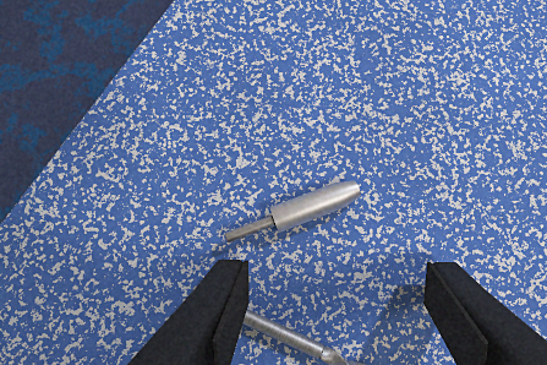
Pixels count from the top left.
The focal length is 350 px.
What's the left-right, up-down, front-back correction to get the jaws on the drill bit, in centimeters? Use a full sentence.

The hand-frame displacement from the fingertips to the drill bit is 0 centimetres to the left, 2 centimetres down and 1 centimetre back.

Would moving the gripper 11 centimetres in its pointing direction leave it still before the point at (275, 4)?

No

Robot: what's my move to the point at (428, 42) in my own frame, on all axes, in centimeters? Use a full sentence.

The hand-frame displacement from the fingertips to the point at (428, 42) is 4 centimetres to the right, 8 centimetres up and 5 centimetres forward.

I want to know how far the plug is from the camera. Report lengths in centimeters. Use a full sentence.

In this image, the depth of the plug is roughly 12 centimetres.

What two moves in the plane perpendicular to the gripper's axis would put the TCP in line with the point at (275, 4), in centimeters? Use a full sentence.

The gripper is lined up with the point at (275, 4) once it moves 2 centimetres to the left and 10 centimetres up.

